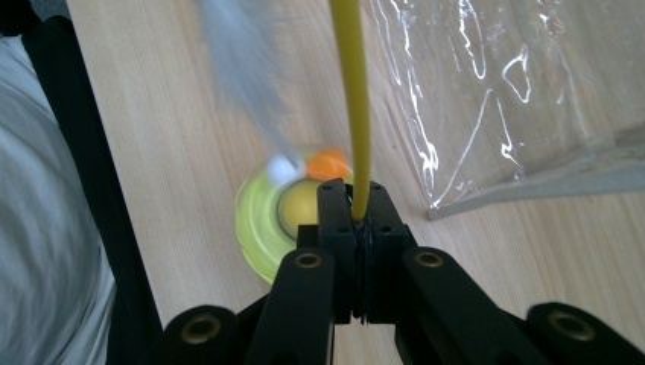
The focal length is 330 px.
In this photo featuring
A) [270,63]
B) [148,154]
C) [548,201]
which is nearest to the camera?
[148,154]

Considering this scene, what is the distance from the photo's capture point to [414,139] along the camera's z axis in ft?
1.018

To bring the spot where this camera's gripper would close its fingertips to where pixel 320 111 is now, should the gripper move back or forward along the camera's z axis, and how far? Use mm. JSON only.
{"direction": "forward", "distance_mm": 187}

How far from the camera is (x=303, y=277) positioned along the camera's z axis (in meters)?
0.068

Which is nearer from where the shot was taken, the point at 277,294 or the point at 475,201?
the point at 277,294

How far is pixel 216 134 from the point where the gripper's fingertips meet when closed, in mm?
203

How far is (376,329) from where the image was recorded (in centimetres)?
28.6

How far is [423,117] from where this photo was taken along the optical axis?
314 mm

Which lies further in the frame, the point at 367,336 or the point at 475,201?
the point at 475,201

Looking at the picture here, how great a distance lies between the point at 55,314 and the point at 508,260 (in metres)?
0.396

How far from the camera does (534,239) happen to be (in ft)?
1.046

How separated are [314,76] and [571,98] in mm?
270

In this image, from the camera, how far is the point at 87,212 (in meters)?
0.298

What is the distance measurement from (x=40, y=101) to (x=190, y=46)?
164mm

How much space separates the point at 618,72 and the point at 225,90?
410 mm

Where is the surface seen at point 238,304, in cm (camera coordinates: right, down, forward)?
(-6.9, 10.1, 27.2)

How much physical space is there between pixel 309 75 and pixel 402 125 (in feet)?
0.320

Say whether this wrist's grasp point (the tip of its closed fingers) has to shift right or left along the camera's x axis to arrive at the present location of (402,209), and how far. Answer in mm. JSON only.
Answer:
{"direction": "right", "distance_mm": 64}

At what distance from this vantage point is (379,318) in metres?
0.084

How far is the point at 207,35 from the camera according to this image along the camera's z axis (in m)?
0.292

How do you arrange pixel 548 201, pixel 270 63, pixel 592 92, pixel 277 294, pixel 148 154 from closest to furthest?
pixel 277 294
pixel 148 154
pixel 270 63
pixel 548 201
pixel 592 92

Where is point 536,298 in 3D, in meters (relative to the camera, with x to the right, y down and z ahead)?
(0.204, 0.111, 0.312)

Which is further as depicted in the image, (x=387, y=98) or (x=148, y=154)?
(x=387, y=98)

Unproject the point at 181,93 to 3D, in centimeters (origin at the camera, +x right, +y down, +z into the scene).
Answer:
(-12.0, -7.6, 28.3)

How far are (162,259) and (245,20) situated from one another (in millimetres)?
220

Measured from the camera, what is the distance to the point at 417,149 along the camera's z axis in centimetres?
31.0

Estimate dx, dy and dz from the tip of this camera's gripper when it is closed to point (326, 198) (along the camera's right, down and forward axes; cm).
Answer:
(-0.7, -0.1, -0.3)
